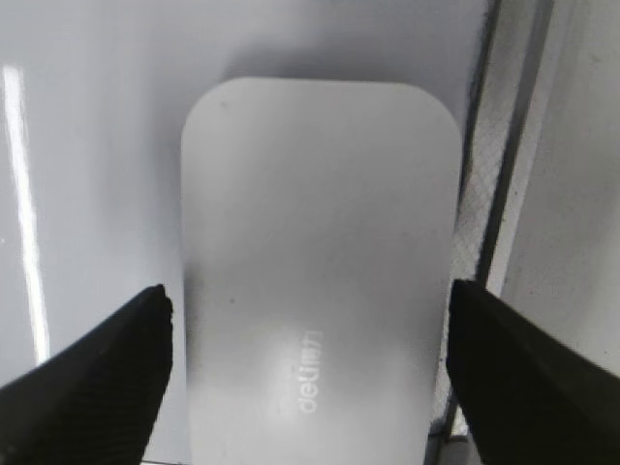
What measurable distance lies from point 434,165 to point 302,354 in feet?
0.18

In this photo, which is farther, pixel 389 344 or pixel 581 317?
pixel 581 317

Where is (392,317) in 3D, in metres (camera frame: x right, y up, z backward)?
(0.019, -0.025, -0.114)

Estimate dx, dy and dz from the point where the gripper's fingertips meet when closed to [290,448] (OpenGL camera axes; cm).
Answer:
(-0.4, -3.4, 0.0)

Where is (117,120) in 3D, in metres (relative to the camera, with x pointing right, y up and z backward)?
(-0.056, 0.027, -0.137)

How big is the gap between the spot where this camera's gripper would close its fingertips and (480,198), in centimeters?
5.8

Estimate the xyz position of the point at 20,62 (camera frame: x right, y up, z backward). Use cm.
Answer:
(-8.1, 4.2, -13.3)

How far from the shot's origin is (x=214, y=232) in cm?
11.0

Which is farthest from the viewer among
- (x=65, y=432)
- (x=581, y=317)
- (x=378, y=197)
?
(x=581, y=317)

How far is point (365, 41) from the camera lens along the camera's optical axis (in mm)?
125

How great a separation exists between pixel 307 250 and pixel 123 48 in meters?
0.08

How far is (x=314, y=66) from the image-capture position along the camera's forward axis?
128 millimetres

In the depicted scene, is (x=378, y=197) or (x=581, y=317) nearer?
(x=378, y=197)

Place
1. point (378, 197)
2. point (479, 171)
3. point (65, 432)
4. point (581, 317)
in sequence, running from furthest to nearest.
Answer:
point (581, 317)
point (479, 171)
point (378, 197)
point (65, 432)

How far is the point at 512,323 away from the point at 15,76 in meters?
0.14

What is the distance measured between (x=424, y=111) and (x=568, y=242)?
7.6cm

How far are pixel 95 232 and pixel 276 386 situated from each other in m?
0.07

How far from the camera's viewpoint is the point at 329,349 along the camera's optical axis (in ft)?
0.38

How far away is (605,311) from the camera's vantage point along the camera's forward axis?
153mm

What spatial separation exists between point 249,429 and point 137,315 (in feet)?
0.15

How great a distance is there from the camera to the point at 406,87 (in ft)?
0.34

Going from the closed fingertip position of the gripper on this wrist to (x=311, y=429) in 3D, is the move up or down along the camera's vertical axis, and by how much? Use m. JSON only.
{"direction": "down", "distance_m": 0.029}

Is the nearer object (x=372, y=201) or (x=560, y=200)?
(x=372, y=201)

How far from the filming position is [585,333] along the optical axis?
0.16 m

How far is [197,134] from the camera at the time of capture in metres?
0.11

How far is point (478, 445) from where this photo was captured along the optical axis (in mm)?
104

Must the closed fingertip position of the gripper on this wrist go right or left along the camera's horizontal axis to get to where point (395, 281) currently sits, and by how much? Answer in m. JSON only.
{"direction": "right", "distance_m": 0.021}
